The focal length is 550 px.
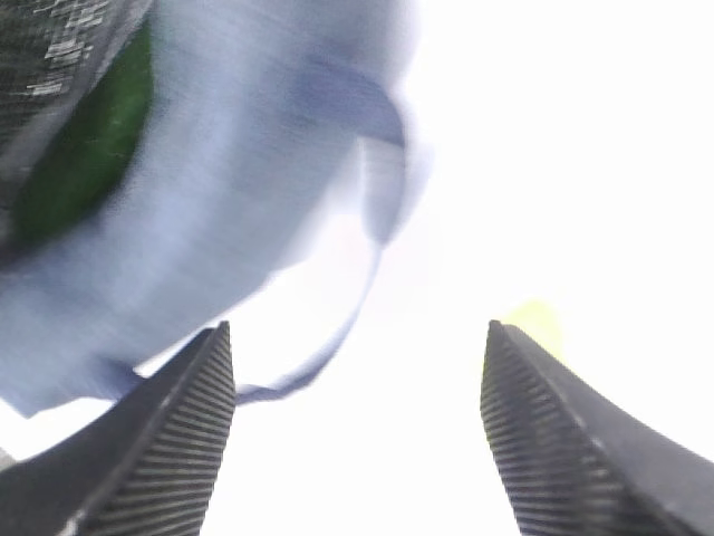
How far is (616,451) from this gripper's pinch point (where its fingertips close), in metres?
0.06

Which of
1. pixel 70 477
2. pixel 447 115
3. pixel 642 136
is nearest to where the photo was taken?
pixel 70 477

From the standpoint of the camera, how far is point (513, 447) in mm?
101

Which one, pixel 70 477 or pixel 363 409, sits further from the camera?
pixel 363 409

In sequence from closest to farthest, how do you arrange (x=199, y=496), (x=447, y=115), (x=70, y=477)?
(x=70, y=477)
(x=199, y=496)
(x=447, y=115)

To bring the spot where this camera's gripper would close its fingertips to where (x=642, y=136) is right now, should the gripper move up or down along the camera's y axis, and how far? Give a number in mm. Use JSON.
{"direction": "up", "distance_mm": 66}

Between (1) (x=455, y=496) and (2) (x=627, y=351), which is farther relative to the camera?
(1) (x=455, y=496)

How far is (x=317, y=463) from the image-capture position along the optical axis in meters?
0.33

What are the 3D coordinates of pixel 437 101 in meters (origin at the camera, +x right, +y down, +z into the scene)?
(0.037, -0.069, 0.259)

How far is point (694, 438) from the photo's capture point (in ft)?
0.64

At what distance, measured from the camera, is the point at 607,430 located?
0.08m

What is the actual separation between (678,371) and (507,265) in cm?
7.5

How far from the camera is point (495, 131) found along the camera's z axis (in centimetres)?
24.0

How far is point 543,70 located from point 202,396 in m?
0.19

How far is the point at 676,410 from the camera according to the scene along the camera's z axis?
0.20 meters

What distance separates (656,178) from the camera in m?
0.20

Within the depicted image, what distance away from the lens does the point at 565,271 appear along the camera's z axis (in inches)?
8.78

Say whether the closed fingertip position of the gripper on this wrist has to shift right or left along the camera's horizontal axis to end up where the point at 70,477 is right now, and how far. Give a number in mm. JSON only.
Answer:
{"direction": "left", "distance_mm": 34}

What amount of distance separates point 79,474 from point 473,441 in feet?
0.72

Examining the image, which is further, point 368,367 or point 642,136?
point 368,367

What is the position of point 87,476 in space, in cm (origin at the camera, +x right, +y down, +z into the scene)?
(-3.3, 2.8, 6.7)

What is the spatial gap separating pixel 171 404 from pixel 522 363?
60 mm

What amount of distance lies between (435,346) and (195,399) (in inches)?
7.37

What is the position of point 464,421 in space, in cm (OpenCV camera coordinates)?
(5.0, 8.2, 26.0)

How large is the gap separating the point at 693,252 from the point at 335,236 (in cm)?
17.8

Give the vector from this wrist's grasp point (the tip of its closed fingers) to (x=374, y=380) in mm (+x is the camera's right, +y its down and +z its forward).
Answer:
(9, 47, 177)

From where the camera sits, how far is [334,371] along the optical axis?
320 mm
